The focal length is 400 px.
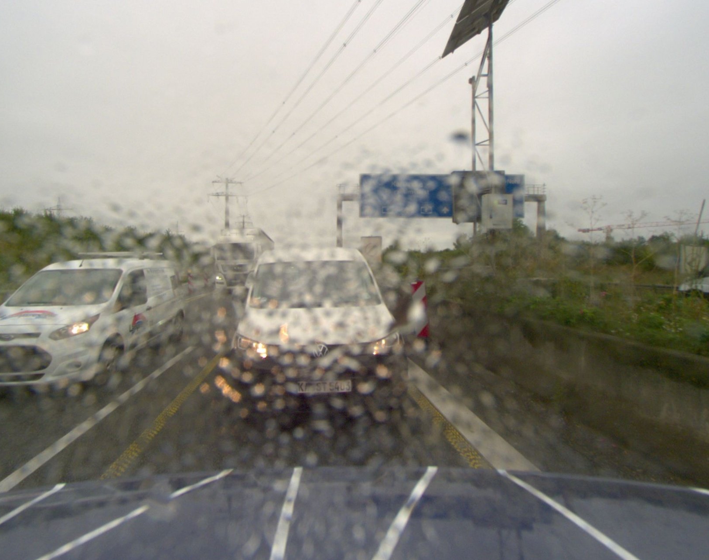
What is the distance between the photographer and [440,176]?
131 ft

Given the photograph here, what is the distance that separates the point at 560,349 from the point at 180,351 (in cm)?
651

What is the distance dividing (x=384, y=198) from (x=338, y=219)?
191 inches

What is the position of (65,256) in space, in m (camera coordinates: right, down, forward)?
(-24.30, -1.95, 30.20)

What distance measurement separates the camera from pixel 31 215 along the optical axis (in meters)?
33.3

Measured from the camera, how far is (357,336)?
3.92m

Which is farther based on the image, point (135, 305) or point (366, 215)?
point (366, 215)

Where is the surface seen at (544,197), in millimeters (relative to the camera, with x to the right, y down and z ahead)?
(18257, -8157, 41882)

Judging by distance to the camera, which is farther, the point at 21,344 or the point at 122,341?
the point at 122,341

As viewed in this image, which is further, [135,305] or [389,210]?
[389,210]

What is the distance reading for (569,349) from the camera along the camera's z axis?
4.33m

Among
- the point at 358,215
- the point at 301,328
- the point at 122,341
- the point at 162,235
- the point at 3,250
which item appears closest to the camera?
the point at 301,328

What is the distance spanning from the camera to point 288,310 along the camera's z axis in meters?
5.67

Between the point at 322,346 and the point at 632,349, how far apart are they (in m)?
2.76

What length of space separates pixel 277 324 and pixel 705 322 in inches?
169

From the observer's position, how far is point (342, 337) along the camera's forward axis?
3.92 metres

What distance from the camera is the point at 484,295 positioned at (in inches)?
224

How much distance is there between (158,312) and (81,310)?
1.26m

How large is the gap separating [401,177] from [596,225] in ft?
117

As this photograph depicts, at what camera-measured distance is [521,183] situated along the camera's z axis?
1617 inches

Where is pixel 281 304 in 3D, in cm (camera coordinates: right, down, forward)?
(-109, 36, 572)

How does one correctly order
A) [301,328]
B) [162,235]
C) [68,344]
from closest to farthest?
[301,328], [68,344], [162,235]

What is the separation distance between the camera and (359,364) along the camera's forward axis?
357cm
